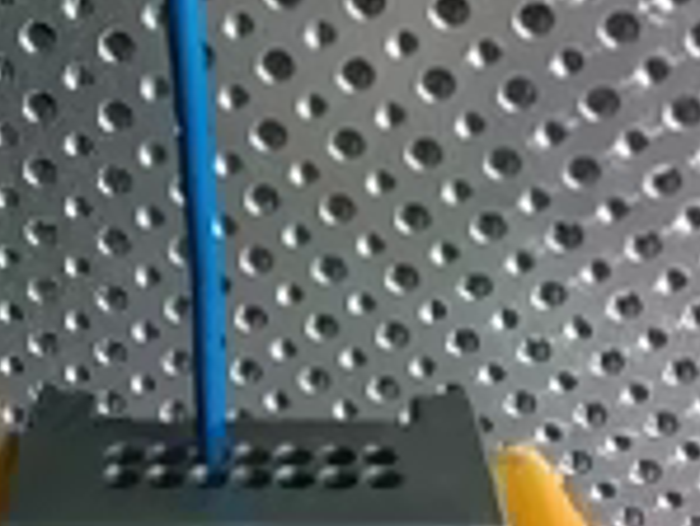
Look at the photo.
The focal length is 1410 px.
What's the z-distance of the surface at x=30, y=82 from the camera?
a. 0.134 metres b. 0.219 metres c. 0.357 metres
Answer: c.
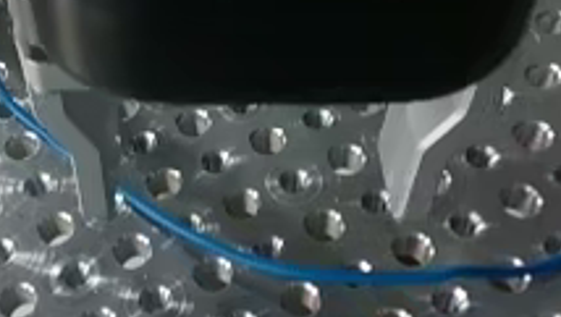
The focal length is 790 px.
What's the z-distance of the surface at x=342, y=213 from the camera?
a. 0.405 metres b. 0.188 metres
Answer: b.
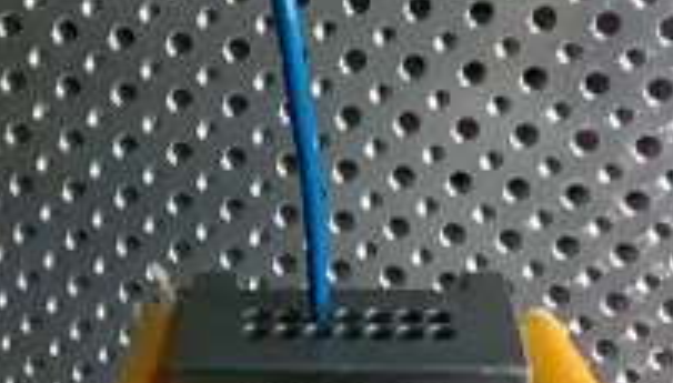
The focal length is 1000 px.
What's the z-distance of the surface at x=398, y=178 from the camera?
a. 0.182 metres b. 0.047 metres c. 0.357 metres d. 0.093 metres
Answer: c.
